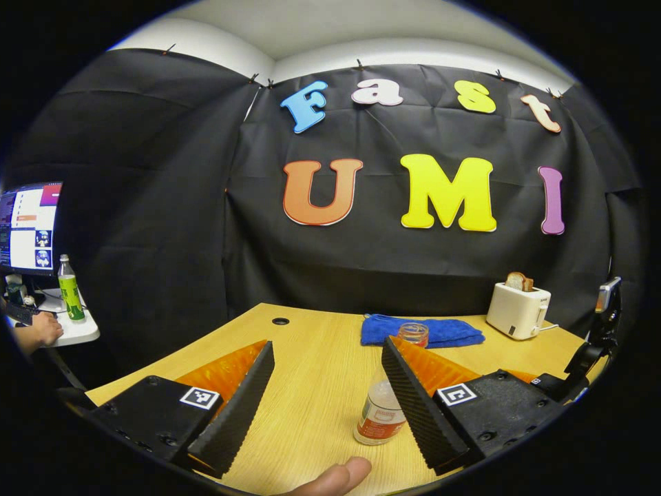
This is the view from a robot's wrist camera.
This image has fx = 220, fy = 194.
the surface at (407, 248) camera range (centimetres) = 64.6
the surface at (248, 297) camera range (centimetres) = 79.0
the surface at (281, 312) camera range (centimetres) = 68.8
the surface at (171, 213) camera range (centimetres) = 57.3
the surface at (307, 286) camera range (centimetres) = 73.2
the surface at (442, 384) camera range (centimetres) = 7.6
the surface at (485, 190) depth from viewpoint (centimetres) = 57.9
